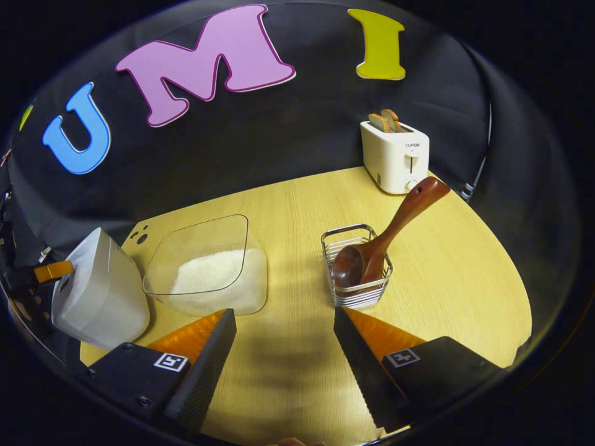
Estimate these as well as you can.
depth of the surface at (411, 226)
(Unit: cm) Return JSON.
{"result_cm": 37.1}
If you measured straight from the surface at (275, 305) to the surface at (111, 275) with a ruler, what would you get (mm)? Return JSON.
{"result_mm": 302}
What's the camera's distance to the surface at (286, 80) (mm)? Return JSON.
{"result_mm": 331}
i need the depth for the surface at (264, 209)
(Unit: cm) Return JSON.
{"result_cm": 53.5}
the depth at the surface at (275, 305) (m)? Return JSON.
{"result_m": 0.299}
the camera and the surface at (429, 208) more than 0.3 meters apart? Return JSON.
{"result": true}
